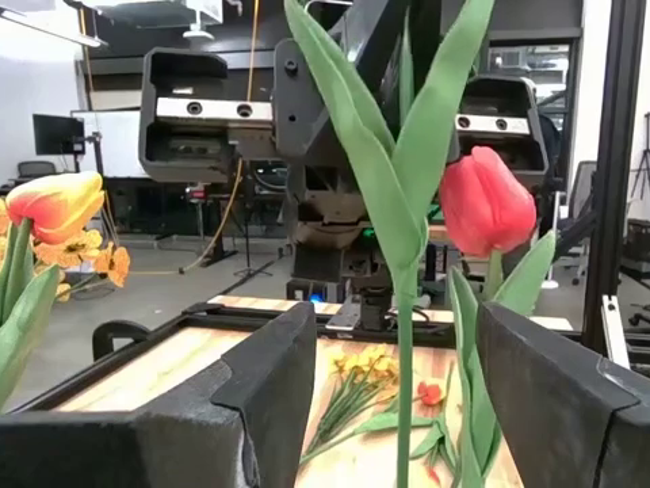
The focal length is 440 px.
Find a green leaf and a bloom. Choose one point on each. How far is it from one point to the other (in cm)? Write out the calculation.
Green leaf: pixel (7, 350), depth ≈ 20.5 cm
Bloom: pixel (58, 201), depth ≈ 21.8 cm
Offset across the image ≈ 7.3 cm
Depth offset = 21.8 - 20.5 = 1.3 cm
Distance = sqrt(offset across the image^2 + depth offset^2) = sqrt(7.3^2 + 1.3^2) = 7.4 cm
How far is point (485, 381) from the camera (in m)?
0.099
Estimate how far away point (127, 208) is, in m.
5.303
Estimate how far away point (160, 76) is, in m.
0.199
